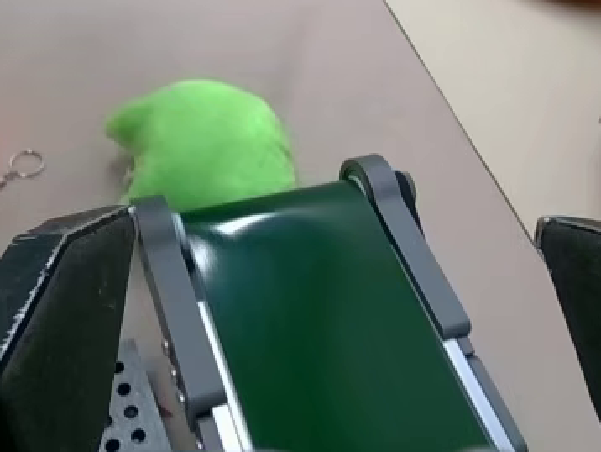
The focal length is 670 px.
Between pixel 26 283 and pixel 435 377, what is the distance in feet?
0.608

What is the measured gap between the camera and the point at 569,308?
0.316 ft

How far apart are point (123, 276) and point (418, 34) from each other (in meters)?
0.390

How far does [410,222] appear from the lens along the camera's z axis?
266mm

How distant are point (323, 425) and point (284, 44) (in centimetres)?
26.9

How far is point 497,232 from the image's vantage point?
0.358 metres

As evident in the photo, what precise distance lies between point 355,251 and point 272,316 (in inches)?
1.76

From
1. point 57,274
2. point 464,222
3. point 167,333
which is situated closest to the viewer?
point 57,274

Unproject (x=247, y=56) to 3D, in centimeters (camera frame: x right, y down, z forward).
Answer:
(-3.2, -10.4, 40.2)

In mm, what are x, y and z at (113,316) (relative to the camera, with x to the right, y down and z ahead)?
(-26, 12, 91)

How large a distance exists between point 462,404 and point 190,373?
0.091 meters

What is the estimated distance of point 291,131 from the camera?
0.372 metres

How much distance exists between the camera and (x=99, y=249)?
85 millimetres

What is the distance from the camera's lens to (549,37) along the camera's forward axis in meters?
0.470

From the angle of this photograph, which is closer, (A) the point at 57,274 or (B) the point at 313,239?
(A) the point at 57,274

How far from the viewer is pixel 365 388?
22.5 centimetres

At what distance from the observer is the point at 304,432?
0.212 metres

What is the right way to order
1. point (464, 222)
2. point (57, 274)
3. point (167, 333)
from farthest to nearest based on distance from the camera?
1. point (464, 222)
2. point (167, 333)
3. point (57, 274)

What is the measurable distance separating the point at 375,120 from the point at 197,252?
0.181 metres

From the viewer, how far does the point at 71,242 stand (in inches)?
3.02

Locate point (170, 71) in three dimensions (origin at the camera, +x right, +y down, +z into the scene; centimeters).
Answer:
(-7.6, -9.0, 38.3)

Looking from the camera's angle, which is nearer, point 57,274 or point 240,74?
point 57,274

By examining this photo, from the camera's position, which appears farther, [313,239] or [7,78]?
[7,78]
